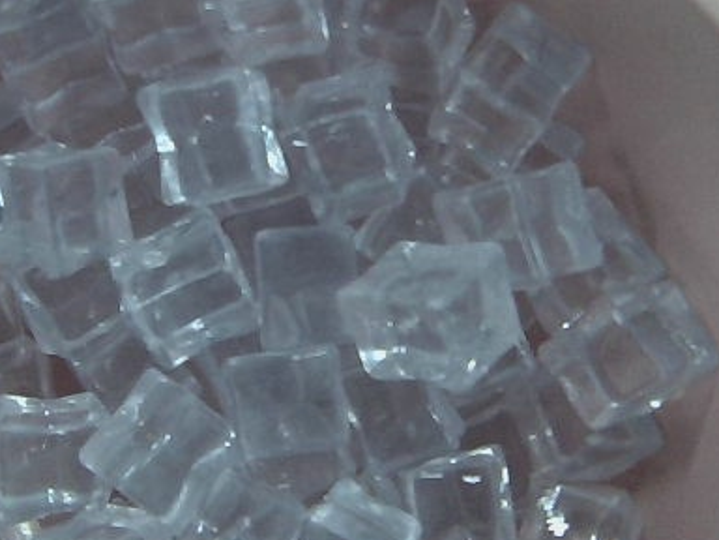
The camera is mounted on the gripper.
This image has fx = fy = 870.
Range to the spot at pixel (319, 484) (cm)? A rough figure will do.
The spot at pixel (319, 484) sits 18 cm from the camera.

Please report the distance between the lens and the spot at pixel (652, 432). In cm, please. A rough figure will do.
Along the camera's viewing axis, the spot at pixel (652, 432) is 19 cm out.

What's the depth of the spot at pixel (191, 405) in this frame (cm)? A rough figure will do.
Relative to the camera, the spot at pixel (191, 405) sits at a depth of 18 cm.

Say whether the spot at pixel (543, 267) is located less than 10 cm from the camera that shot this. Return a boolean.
false

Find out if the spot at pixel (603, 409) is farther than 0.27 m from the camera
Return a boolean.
false

